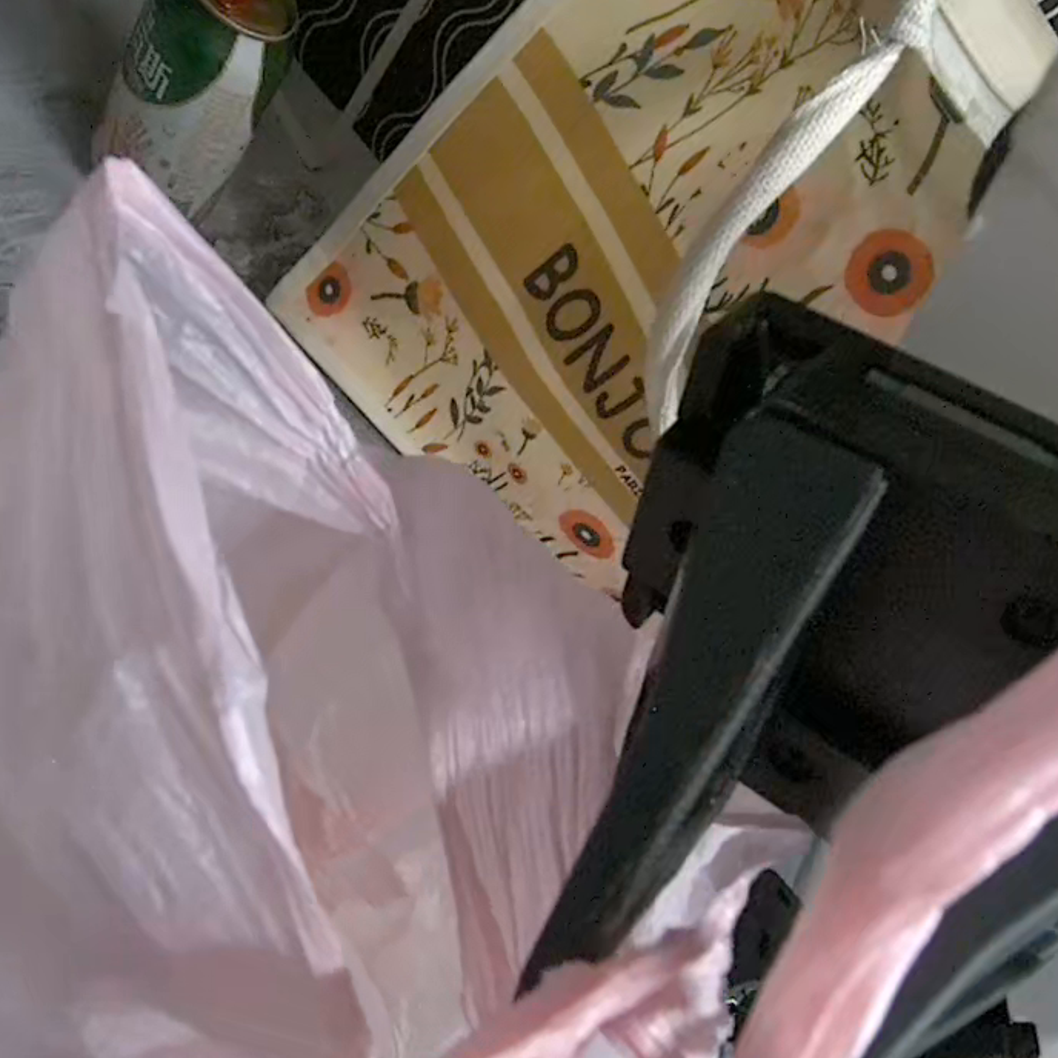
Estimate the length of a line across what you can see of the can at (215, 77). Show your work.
Real span: about 6.3 cm
Edges: (130, 35), (267, 104)
Apparent span = sqrt((267 - 130)^2 + (104 - 35)^2) = 153 px
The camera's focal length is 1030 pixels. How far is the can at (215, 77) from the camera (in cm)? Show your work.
Distance = focal length * real span / apparent span = 1030 * 6.3 / 153 = 42.4 cm
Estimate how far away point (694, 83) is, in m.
0.40
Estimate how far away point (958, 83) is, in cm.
33.1
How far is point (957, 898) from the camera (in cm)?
10.7
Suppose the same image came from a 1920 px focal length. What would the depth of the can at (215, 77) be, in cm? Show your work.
Distance = focal length * real span / apparent span = 1920 * 6.3 / 153 = 79.1 cm
